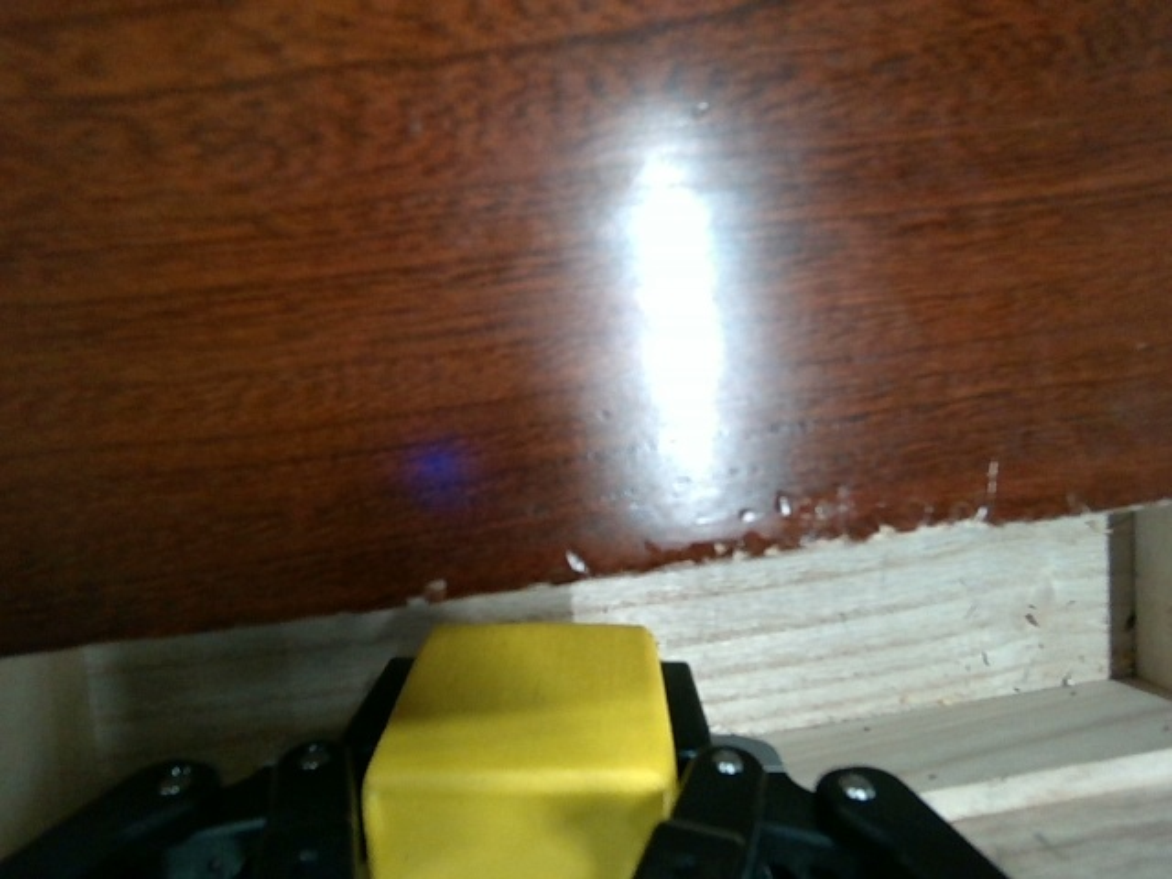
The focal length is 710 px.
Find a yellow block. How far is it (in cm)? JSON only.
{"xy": [522, 764], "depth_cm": 11.2}
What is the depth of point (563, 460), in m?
0.103
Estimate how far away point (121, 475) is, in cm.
9.5
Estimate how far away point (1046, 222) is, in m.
0.115
